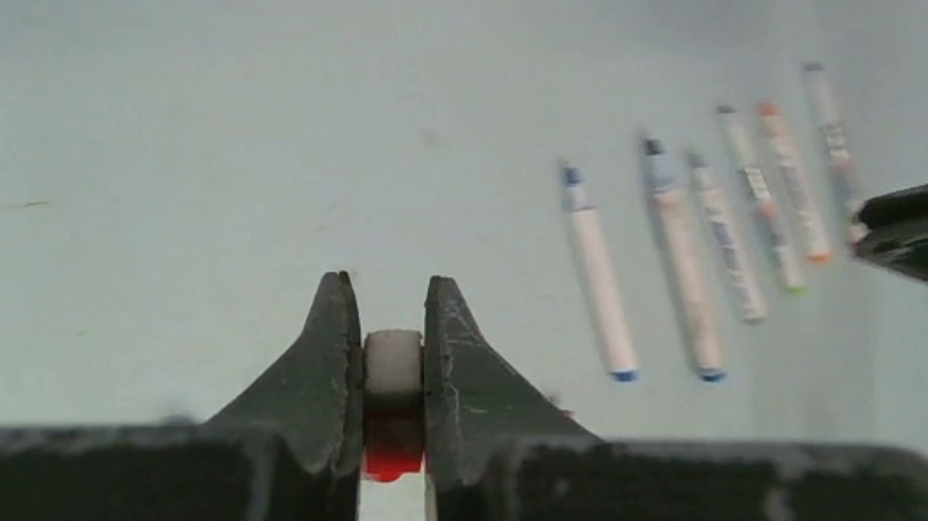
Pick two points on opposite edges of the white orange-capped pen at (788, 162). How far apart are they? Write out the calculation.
Actual size ≈ 11.1 cm
Opposite edges: (767, 102), (823, 263)
Size in the image = √((823 - 767)² + (263 - 102)²) = 170 px
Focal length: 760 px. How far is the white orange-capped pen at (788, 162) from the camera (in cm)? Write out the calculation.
Distance = focal length × actual size / size in the image = 760 × 11.1 / 170 = 49.6 cm
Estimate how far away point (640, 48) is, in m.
0.40
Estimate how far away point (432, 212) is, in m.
0.32
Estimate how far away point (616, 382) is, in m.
0.39
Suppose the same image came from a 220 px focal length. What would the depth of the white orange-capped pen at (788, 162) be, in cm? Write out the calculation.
Distance = focal length × actual size / size in the image = 220 × 11.1 / 170 = 14.4 cm
